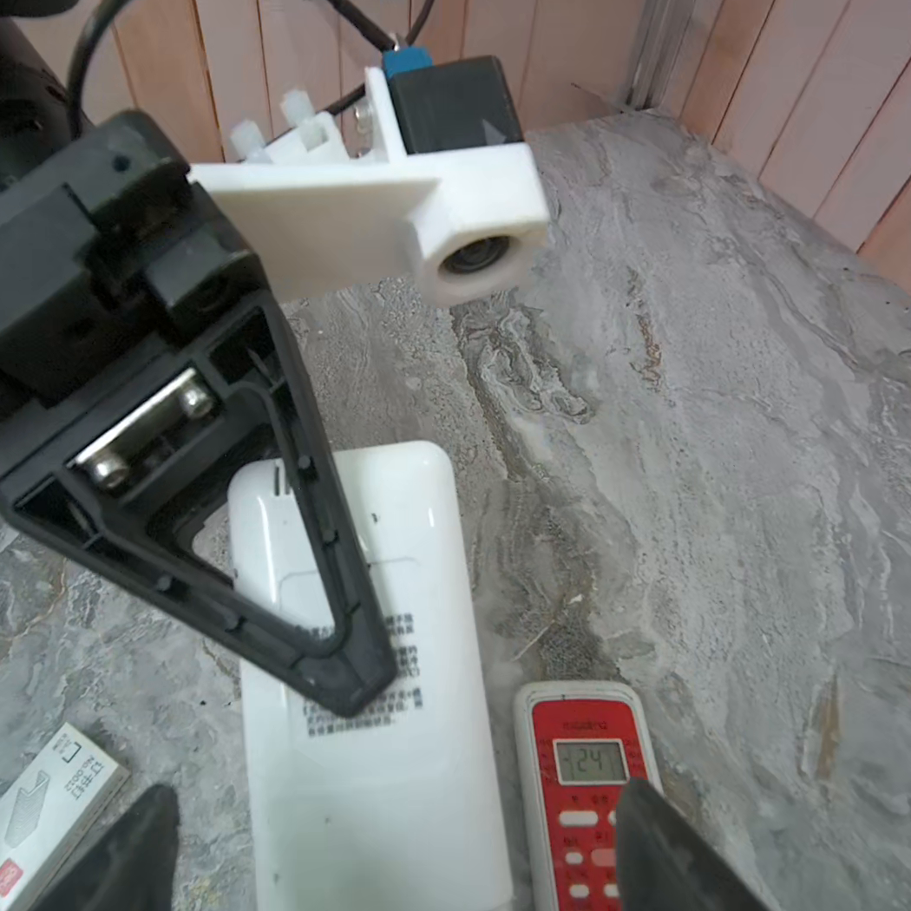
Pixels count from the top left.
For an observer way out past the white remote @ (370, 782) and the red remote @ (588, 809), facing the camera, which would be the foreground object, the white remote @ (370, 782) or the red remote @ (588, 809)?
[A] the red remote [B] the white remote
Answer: A
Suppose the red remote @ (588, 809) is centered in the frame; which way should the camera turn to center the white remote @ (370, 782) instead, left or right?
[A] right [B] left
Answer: B
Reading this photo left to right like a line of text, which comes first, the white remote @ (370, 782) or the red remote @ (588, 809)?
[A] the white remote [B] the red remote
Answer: A
